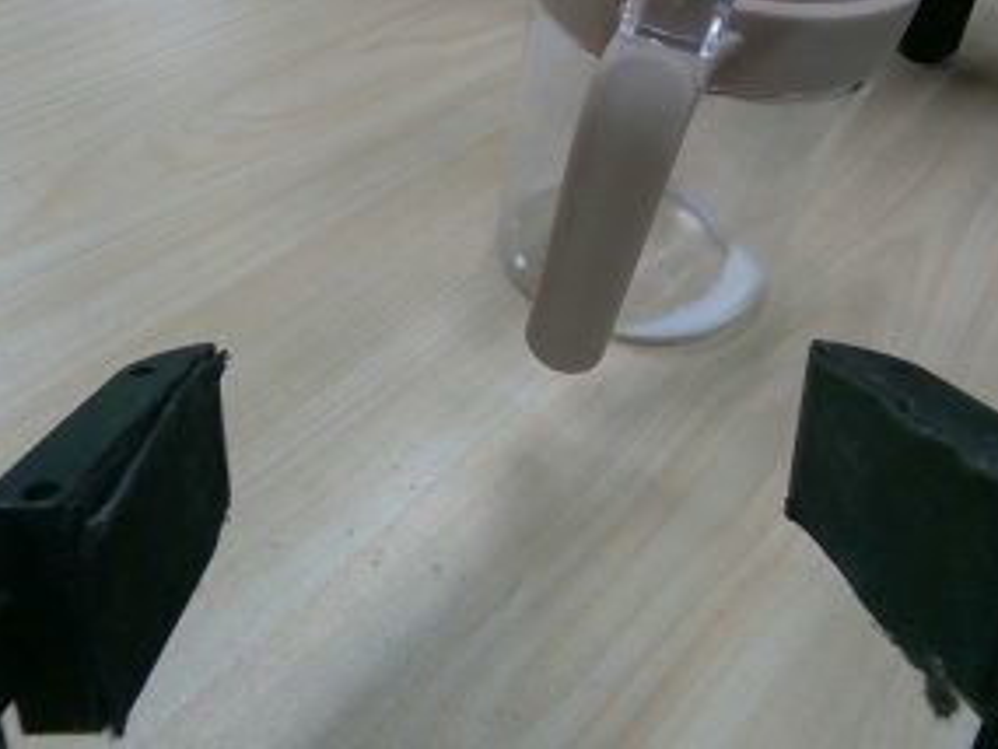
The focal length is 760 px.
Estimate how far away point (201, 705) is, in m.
0.136
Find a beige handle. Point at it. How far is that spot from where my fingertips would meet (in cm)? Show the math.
Where the fingertips would meet: pixel (516, 379), depth ≈ 11.4 cm
Beige handle: pixel (649, 78), depth ≈ 12.5 cm
Ahead = object depth - fingertip depth = 12.5 - 11.4 = 1.1 cm
Right of the fingertips ≈ 2.3 cm
Down from the fingertips ≈ -4.9 cm
Total distance = √(ahead² + right² + down²) = √(1.1² + 2.3² + (-4.9)²) = 5.5 cm
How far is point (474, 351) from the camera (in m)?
0.198
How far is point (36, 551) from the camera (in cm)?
6.3
